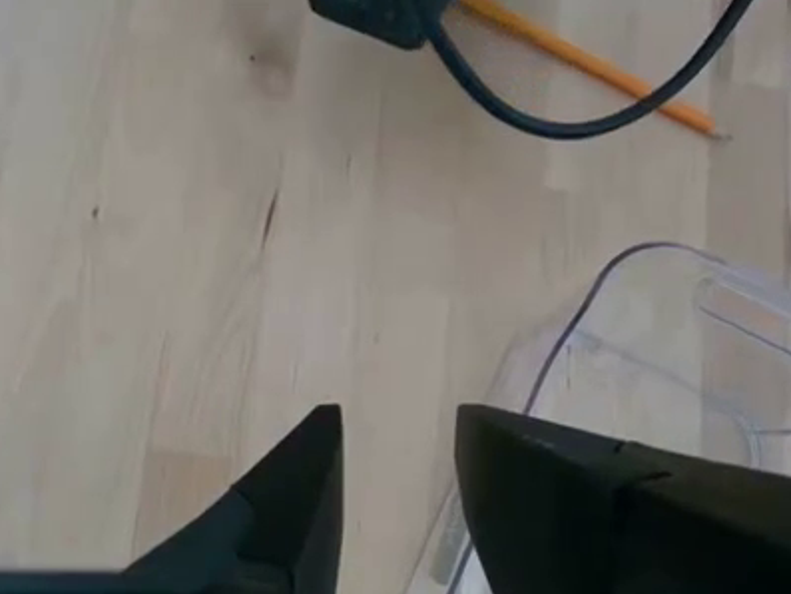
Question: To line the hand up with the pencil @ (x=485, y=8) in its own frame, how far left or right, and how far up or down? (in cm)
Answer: 7.5 cm to the right, 10.0 cm up.

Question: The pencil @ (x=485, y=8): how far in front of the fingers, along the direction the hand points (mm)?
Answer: Roughly 309 mm.

